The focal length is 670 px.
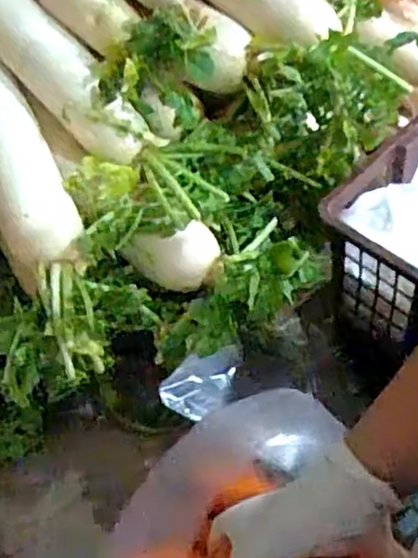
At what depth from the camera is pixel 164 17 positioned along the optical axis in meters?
0.570

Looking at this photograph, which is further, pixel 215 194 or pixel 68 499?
pixel 68 499

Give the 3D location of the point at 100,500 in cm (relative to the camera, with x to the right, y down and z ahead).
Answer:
(-11.0, 22.7, 69.3)

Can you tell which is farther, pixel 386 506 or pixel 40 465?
pixel 40 465

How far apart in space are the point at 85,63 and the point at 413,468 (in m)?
0.437

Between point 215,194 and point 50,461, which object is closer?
point 215,194

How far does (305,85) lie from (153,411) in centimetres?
37.4

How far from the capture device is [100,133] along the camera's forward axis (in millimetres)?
602

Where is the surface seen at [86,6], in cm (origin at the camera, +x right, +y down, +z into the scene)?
(-10.8, -24.2, 60.2)

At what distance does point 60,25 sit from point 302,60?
0.223m

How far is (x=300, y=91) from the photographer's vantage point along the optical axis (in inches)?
24.15

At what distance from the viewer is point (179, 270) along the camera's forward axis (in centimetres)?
62.0

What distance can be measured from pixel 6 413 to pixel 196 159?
0.323 meters

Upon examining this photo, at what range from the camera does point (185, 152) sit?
0.623 m

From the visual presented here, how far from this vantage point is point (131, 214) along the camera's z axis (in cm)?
60.9

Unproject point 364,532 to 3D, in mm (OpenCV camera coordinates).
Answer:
(105, 171, 444)

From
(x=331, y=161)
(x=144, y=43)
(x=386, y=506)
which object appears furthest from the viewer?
(x=331, y=161)

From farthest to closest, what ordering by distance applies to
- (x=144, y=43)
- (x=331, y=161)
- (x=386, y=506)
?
(x=331, y=161)
(x=144, y=43)
(x=386, y=506)

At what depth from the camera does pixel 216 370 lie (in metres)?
0.648

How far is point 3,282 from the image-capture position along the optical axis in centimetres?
70.4

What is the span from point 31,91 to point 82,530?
43.0cm

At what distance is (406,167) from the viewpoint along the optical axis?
69.5cm

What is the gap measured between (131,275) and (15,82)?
206 mm
